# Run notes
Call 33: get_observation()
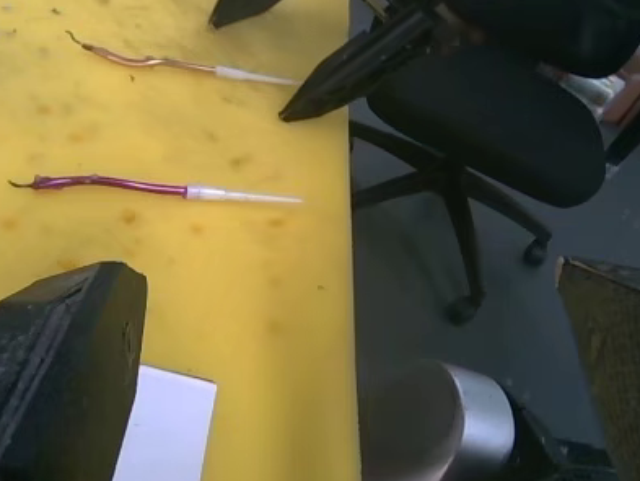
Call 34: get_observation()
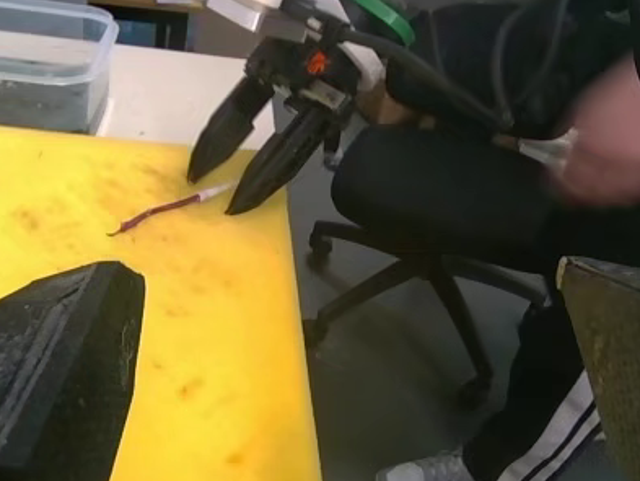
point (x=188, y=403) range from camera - 9.6 inches
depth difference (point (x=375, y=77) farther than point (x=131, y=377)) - 10.1 inches
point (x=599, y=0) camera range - 13.0 inches
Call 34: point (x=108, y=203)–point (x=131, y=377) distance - 10.6 inches
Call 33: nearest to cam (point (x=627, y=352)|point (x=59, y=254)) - point (x=627, y=352)
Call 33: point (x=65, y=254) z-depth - 7.9 inches
